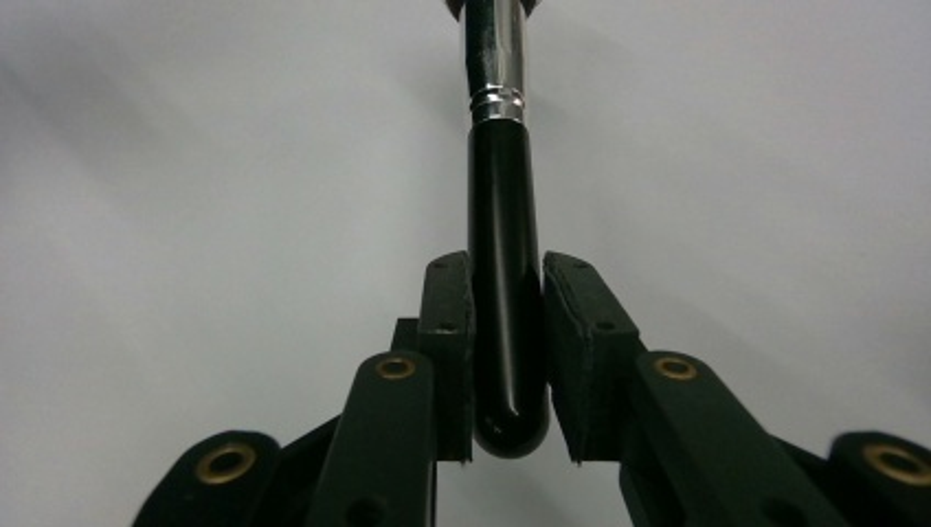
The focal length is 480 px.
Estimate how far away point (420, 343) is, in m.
0.07
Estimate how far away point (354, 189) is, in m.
0.18
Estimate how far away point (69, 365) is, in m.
0.16
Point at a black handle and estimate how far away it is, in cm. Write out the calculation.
Pixel: (506, 273)
Opposite edges: (503, 119), (512, 455)
Apparent size = sqrt((512 - 503)**2 + (455 - 119)**2) = 336 px
True size ~ 6.9 cm
Depth = focal length * true size / apparent size = 480 * 6.9 / 336 = 9.9 cm
